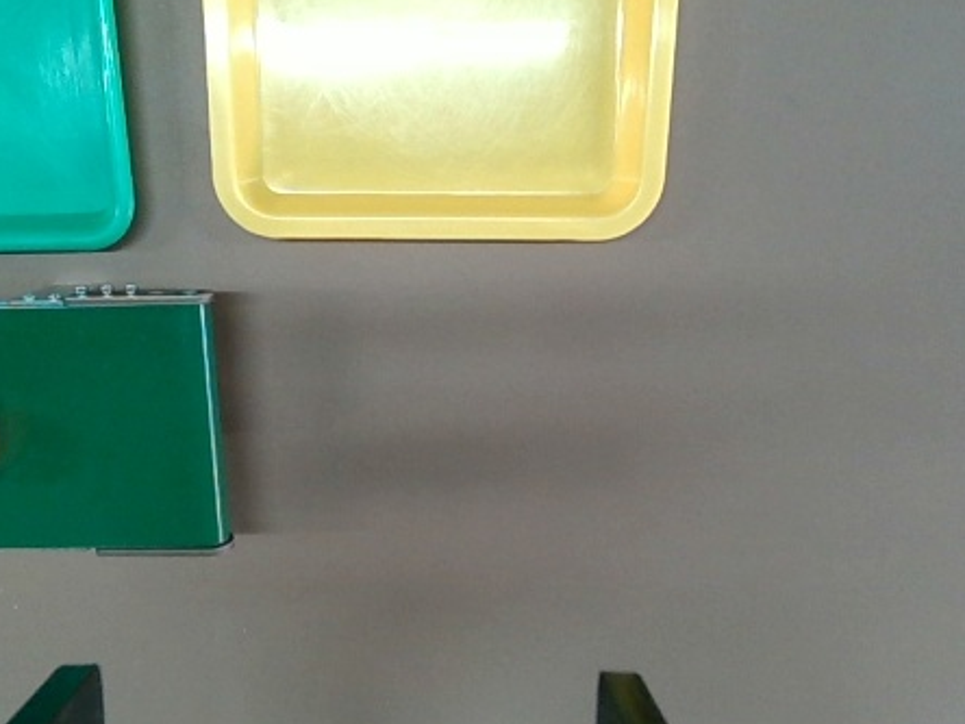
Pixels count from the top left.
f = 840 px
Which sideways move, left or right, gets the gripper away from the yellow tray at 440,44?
Left
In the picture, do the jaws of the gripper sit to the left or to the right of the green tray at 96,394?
Right
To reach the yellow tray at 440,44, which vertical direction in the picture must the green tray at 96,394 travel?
Up
